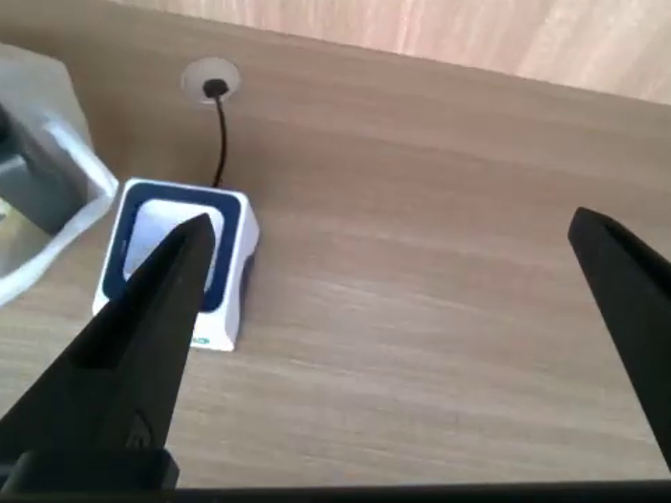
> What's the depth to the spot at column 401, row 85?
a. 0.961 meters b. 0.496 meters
b
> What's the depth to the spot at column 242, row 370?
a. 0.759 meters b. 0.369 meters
b
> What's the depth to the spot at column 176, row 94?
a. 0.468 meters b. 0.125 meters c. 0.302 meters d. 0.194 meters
a
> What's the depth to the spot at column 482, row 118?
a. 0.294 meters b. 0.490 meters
b
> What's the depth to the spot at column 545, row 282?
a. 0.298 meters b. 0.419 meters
b
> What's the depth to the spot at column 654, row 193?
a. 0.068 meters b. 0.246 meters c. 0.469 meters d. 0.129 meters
c
